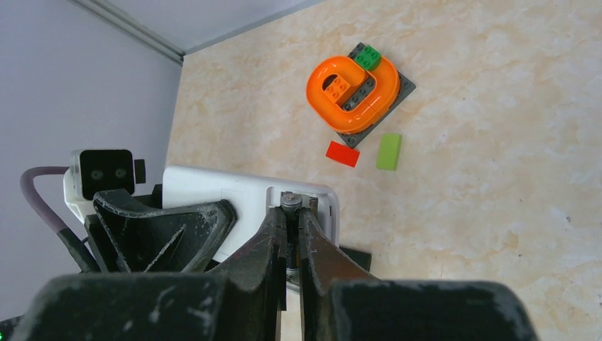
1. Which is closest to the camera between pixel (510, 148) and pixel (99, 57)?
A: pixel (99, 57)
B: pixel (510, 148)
B
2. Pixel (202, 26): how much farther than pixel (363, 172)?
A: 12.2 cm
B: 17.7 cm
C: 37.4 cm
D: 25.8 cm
D
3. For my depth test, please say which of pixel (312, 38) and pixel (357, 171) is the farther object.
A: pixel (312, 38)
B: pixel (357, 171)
A
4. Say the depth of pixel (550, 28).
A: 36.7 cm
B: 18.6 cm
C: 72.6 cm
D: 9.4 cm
A
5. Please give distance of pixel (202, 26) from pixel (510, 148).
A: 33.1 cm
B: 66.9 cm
B
